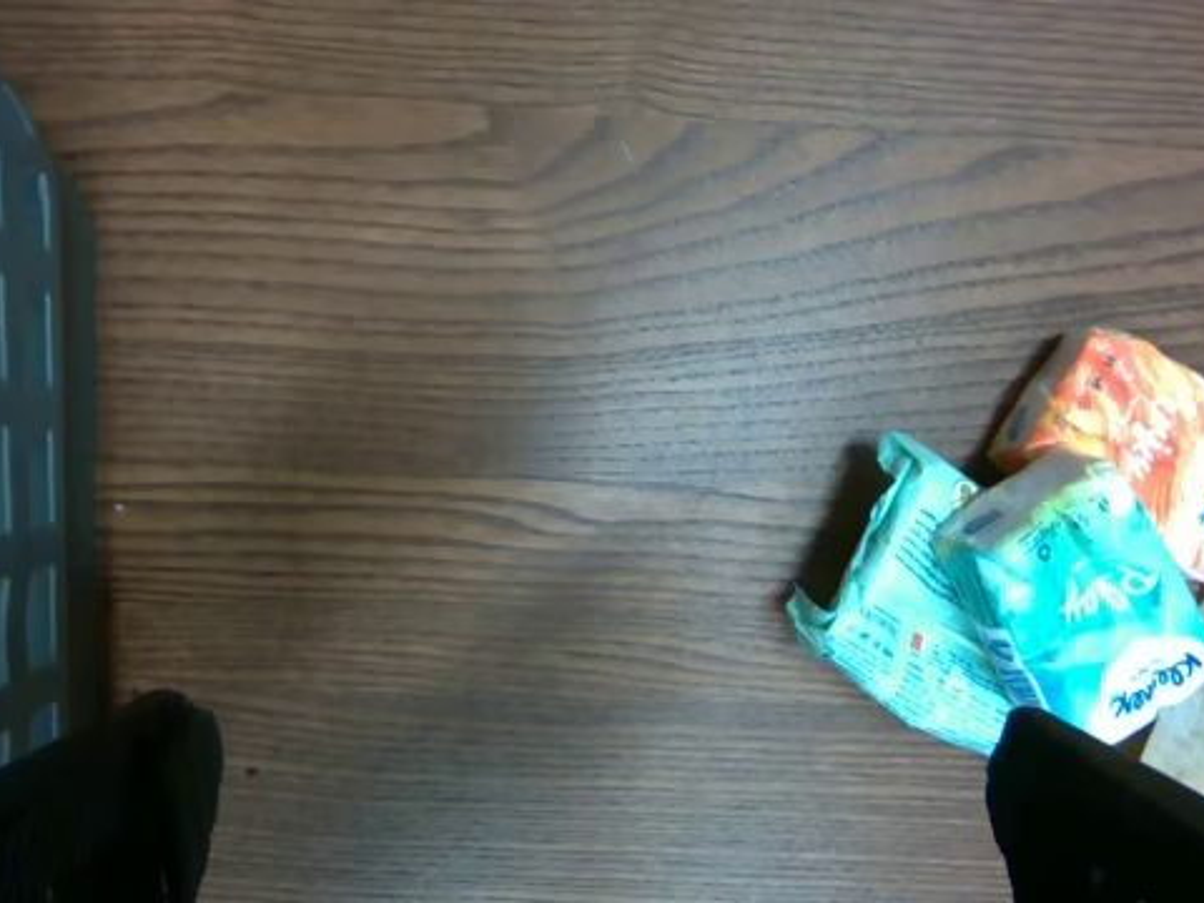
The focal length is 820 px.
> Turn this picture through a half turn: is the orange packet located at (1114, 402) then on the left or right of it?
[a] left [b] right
[a] left
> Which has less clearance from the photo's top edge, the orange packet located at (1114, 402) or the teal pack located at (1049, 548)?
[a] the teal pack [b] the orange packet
[b] the orange packet
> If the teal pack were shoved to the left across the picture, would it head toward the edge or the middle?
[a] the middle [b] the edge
[a] the middle
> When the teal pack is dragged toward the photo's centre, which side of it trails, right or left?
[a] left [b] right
[b] right
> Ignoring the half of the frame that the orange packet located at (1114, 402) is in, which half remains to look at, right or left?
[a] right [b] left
[b] left
